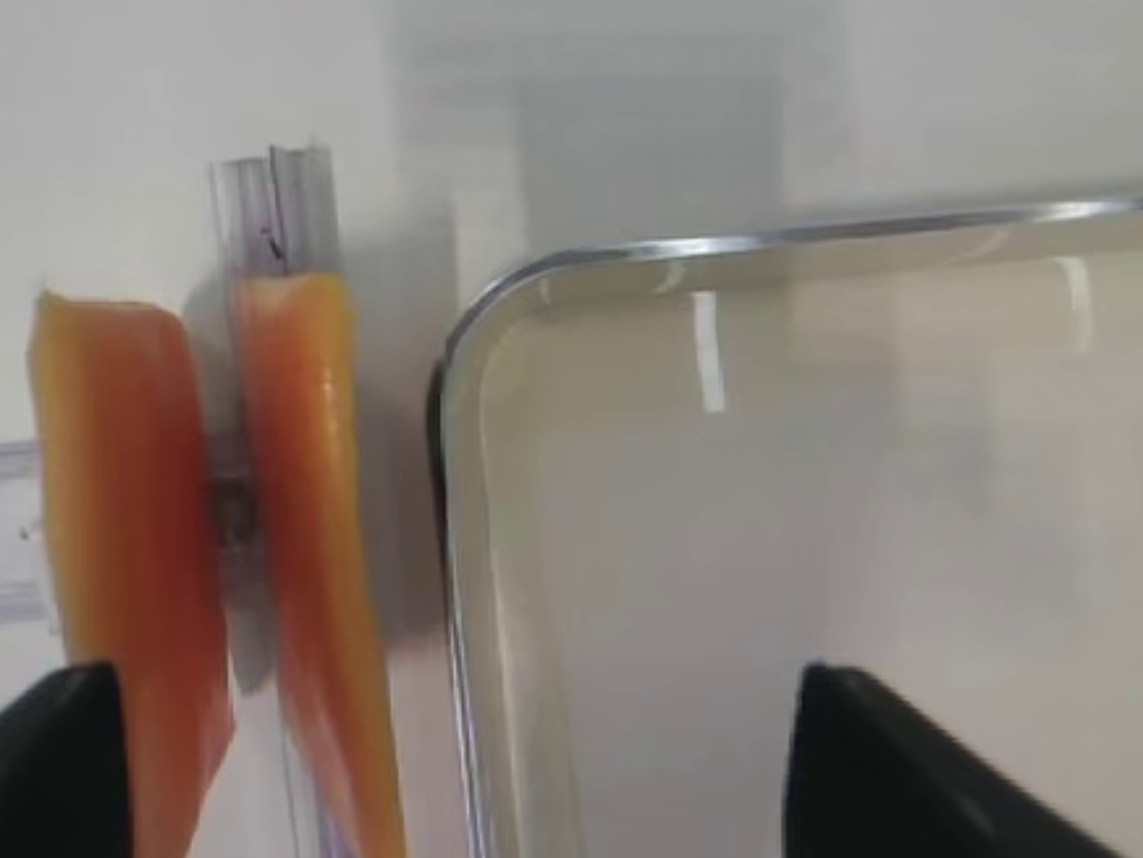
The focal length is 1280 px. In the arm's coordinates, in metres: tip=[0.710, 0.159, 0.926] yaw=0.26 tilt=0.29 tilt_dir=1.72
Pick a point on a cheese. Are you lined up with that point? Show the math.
Cheese: at (137, 586)
Where the gripper would land: (429, 500)
Error right in the image: about -0.040 m
Error up in the image: about 0.002 m
Image right, in the arm's axes = (cos(yaw), sin(yaw)) = (cos(0.26), sin(0.26)) = (0.966, 0.257)
Image up, in the arm's axes = (-sin(yaw), cos(yaw)) = (-0.257, 0.966)
Move = error right * image right + error up * image up = -0.040 * (0.966, 0.257) + 0.002 * (-0.257, 0.966) = (-0.039, -0.008) m
Goal = tip + move = (0.710, 0.159) + (-0.039, -0.008) = (0.671, 0.151) m
Distance to move = sqrt((-0.039)^2 + (-0.008)^2) = 0.040 m
Lined up (within 0.02 m)? 0.040 >= 0.02, so no
